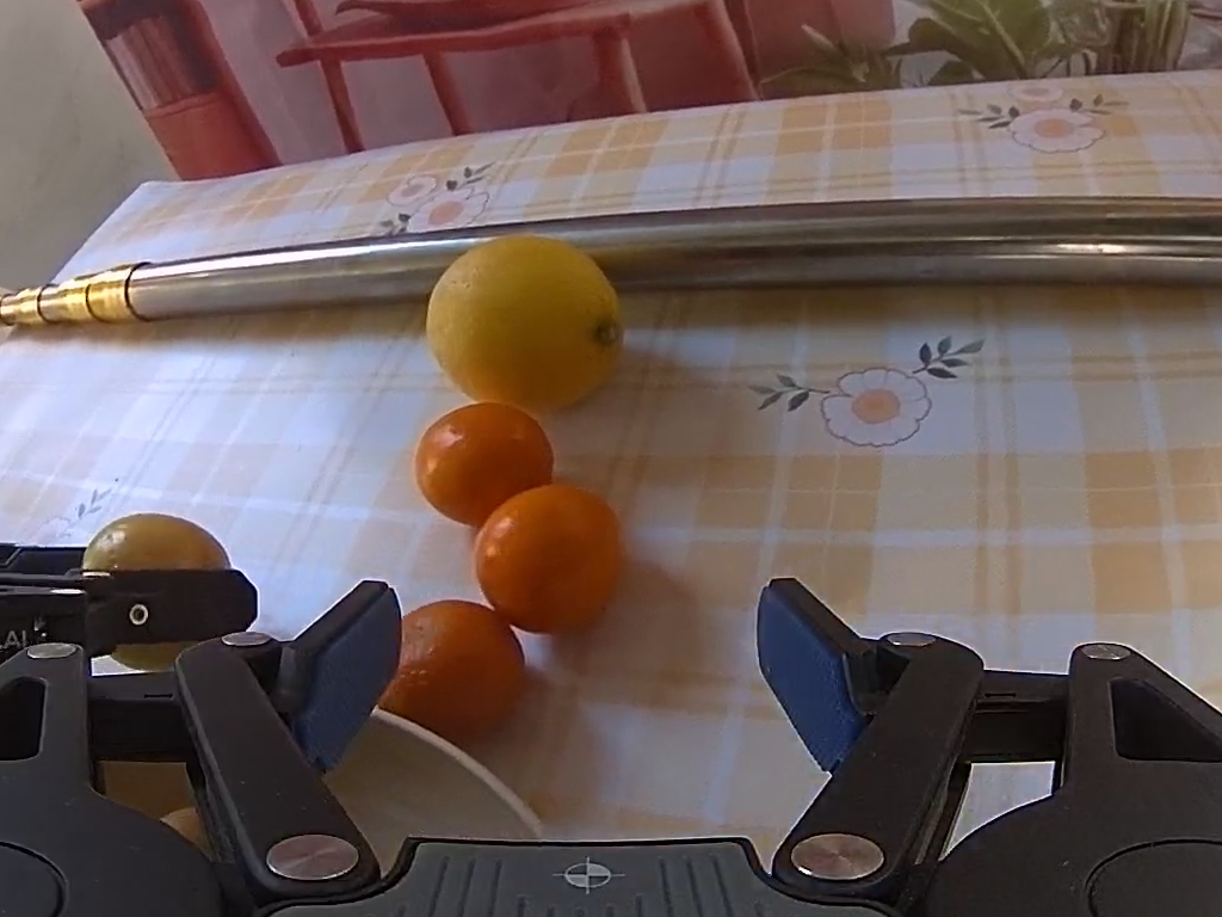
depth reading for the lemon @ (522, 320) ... 255 mm
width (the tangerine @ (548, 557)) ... 36 mm
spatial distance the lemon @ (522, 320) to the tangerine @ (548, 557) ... 75 mm
